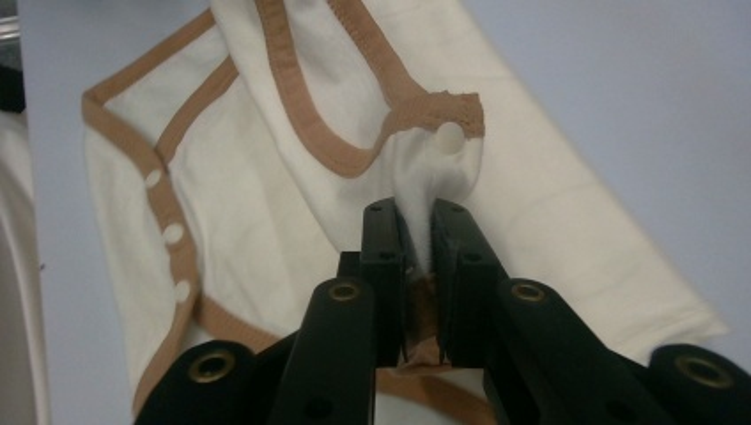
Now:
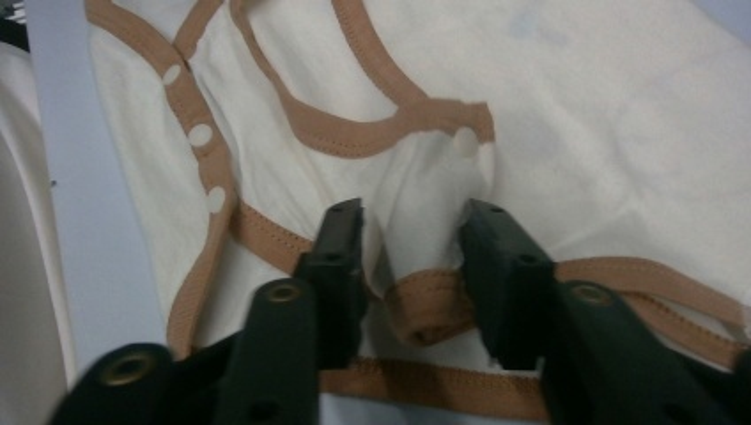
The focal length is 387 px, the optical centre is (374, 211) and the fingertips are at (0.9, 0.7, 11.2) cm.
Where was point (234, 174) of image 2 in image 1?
[199, 268]
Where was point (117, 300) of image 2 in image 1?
[91, 374]
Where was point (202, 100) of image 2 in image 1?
[177, 202]
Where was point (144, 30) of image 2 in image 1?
[132, 136]
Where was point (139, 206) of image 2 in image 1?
[116, 292]
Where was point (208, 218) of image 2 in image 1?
[174, 306]
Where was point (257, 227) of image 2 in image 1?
[214, 314]
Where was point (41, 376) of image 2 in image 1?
out of view
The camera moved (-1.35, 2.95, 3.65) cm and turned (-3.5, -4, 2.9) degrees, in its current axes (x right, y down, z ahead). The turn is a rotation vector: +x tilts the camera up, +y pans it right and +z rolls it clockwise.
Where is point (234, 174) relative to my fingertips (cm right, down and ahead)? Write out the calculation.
Match in image 1: (199, 268)
Lens distortion: small
Without the rotation = (199, 268) rotated by (3.5, 4, -2.9) degrees = (234, 251)
Disparity in y = 251 − 174 = 77 px
Pixels from centre = 251 − 211 = 40 px
Depth = (focal length × move down − pixels from centre × move ahead) / disparity = (387 × 2.95 − 40 × 3.65) / 77 = (1141.65 − 146) / 77 = 995.65 / 77 = 12.9 cm
Right of the camera = (x − centre x) × depth / focal length = (234 − 374) × 12.9 / 387 = -4.7 cm
Down from the camera = (y − centre y) × depth / focal length = (174 − 211) × 12.9 / 387 = -1.2 cm
From the fingertips = (right, down, depth) − fingertips = (-4.7, -1.2, 12.9) − (0.9, 0.7, 11.2) = (-5.6, -1.9, 1.7) cm
Would closing now pinch that exact spot? no
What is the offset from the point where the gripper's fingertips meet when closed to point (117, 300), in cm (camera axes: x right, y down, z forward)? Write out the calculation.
Match in image 1: (91, 374)
Lens distortion: small
Without the rotation = (91, 374) rotated by (3.5, 4, -2.9) degrees = (144, 353)
Disparity in y = 353 − 300 = 53 px
Pixels from centre = 353 − 211 = 142 px
Depth = (focal length × move down − pixels from centre × move ahead) / disparity = (387 × 2.95 − 142 × 3.65) / 53 = (1141.65 − 518.3) / 53 = 623.35 / 53 = 11.8 cm
Right of the camera = (x − centre x) × depth / focal length = (117 − 374) × 11.8 / 387 = -7.8 cm
Down from the camera = (y − centre y) × depth / focal length = (300 − 211) × 11.8 / 387 = 2.7 cm
From the fingertips = (right, down, depth) − fingertips = (-7.8, 2.7, 11.8) − (0.9, 0.7, 11.2) = (-8.7, 2.0, 0.6) cm
Would closing now pinch that exact spot? no
